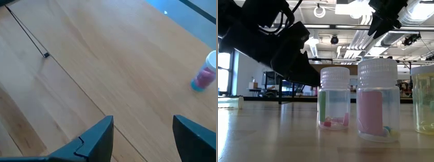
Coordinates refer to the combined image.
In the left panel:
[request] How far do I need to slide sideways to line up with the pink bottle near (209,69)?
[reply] Right 8.2 centimetres.
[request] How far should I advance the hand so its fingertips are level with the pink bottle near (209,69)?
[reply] 9.6 centimetres.
